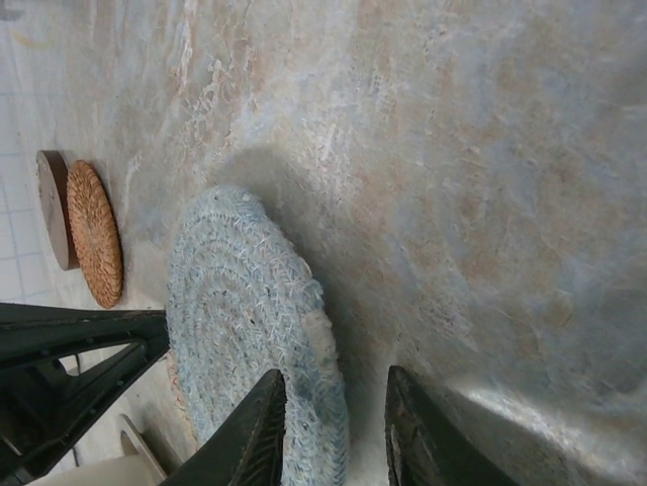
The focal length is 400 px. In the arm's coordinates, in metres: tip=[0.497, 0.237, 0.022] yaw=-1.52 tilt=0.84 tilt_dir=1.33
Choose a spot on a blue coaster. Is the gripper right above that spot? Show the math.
Blue coaster: at (248, 324)
Spot straight below the gripper: (335, 388)
Error right in the image ≈ -0.034 m
Error up in the image ≈ 0.006 m
Image right, in the arm's axes = (cos(yaw), sin(yaw)) = (cos(-1.52), sin(-1.52)) = (0.051, -0.999)
Image up, in the arm's axes = (-sin(yaw), cos(yaw)) = (0.999, 0.051)
Move = error right · image right + error up · image up = -0.034 · (0.051, -0.999) + 0.006 · (0.999, 0.051) = (0.004, 0.034) m
Goal = tip + move = (0.497, 0.237) + (0.004, 0.034) = (0.501, 0.271) m
Length of the move = √(0.004² + 0.034²) = 0.034 m
Lined up (within 0.02 m)? 0.034 ≥ 0.02, so no
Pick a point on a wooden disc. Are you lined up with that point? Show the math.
Wooden disc: at (53, 208)
Spot straight below the gripper: (335, 388)
Error right in the image ≈ -0.359 m
Error up in the image ≈ 0.005 m
Image right, in the arm's axes = (cos(yaw), sin(yaw)) = (cos(-1.52), sin(-1.52)) = (0.051, -0.999)
Image up, in the arm's axes = (-sin(yaw), cos(yaw)) = (0.999, 0.051)
Move = error right · image right + error up · image up = -0.359 · (0.051, -0.999) + 0.005 · (0.999, 0.051) = (-0.013, 0.359) m
Goal = tip + move = (0.497, 0.237) + (-0.013, 0.359) = (0.484, 0.596) m
Length of the move = √((-0.013)² + 0.359²) = 0.359 m
Lined up (within 0.02 m)? 0.359 ≥ 0.02, so no
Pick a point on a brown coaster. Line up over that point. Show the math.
Brown coaster: at (93, 233)
Spot straight below the gripper: (335, 388)
Error right in the image ≈ -0.250 m
Error up in the image ≈ -0.001 m
Image right, in the arm's axes = (cos(yaw), sin(yaw)) = (cos(-1.52), sin(-1.52)) = (0.051, -0.999)
Image up, in the arm's axes = (-sin(yaw), cos(yaw)) = (0.999, 0.051)
Move = error right · image right + error up · image up = -0.250 · (0.051, -0.999) + (-0.001) · (0.999, 0.051) = (-0.014, 0.250) m
Goal = tip + move = (0.497, 0.237) + (-0.014, 0.250) = (0.483, 0.487) m
Length of the move = √((-0.014)² + 0.250²) = 0.250 m
Lined up already (within 0.02 m)? 0.250 ≥ 0.02, so no
